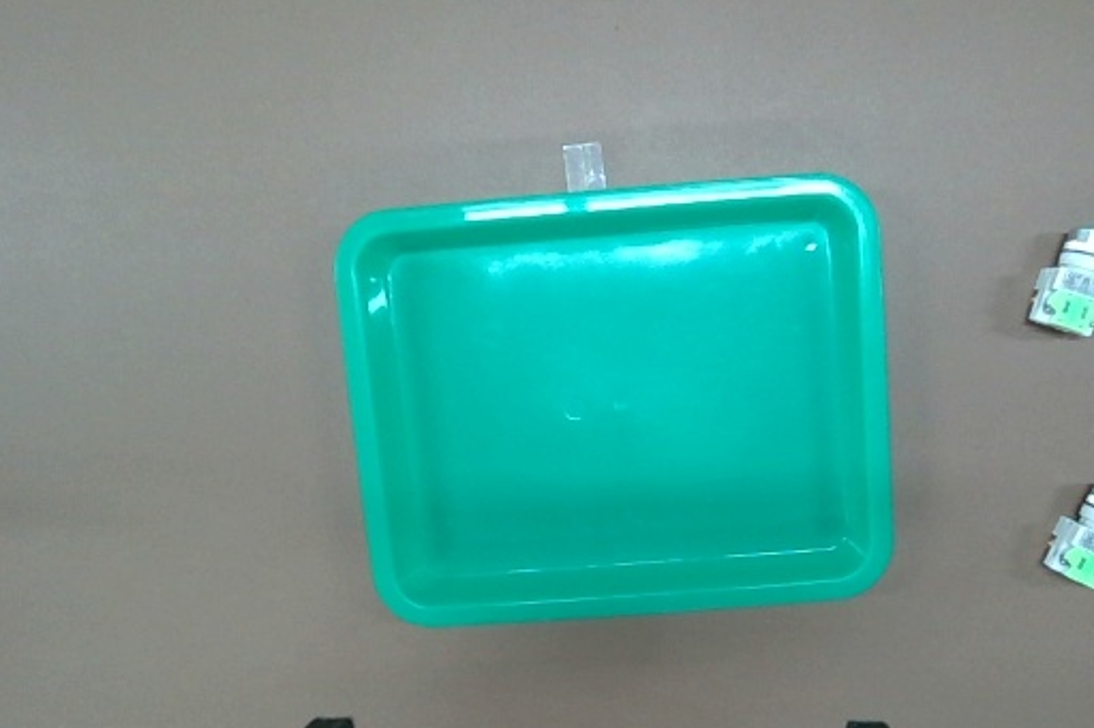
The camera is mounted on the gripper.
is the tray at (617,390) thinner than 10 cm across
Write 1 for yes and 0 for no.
0
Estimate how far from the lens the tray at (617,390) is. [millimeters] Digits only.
544
